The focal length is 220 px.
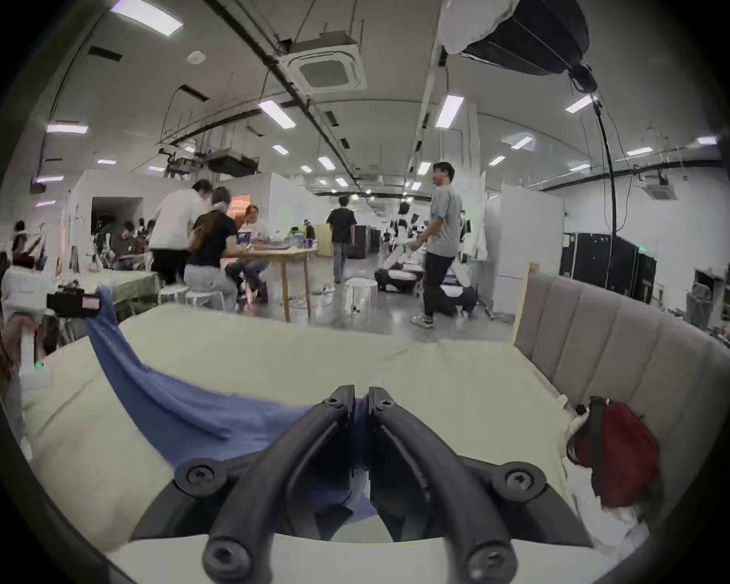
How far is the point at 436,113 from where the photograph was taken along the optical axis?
4.586 meters

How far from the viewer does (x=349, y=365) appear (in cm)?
67.9

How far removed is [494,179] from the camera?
19.926ft

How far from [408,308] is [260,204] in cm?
588.7

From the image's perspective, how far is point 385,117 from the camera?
5.318m

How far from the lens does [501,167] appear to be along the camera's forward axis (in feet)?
19.121

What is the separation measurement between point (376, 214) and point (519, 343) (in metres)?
7.481

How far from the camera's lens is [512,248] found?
2361mm

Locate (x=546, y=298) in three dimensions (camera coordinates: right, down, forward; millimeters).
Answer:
(665, 21, 624)

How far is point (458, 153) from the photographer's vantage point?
4.636m

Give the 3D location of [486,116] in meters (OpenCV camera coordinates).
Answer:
(3.425, -4.947, 4.208)

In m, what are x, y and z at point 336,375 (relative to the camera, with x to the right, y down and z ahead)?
(-0.085, 0.247, 0.618)

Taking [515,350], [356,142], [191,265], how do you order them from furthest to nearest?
[356,142] > [191,265] > [515,350]

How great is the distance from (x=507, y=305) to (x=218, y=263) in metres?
3.294

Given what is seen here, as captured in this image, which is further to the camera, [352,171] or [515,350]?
[352,171]

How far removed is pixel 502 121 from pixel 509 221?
494.1 cm

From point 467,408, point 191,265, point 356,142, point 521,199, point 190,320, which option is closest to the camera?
point 467,408

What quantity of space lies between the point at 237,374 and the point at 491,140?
7.787 metres

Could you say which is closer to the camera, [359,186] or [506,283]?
[506,283]

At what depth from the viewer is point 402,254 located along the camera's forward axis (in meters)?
3.603

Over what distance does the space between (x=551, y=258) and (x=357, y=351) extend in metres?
2.947

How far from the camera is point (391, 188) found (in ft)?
25.462
